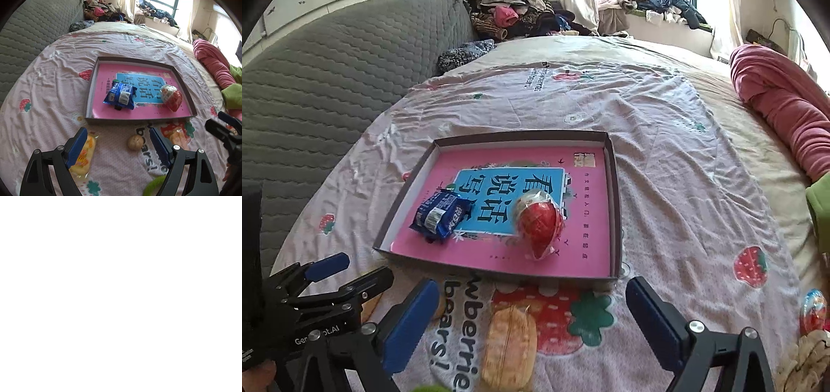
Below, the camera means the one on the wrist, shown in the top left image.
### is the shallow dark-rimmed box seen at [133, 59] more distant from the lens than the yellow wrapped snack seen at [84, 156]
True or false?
True.

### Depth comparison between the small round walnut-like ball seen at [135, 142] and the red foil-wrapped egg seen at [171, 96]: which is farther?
The red foil-wrapped egg.

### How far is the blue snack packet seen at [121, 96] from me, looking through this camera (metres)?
0.213 metres.

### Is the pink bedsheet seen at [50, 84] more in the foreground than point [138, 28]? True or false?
True.

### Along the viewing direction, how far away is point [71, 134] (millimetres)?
177 millimetres.

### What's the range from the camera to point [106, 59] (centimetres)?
30.4 centimetres.

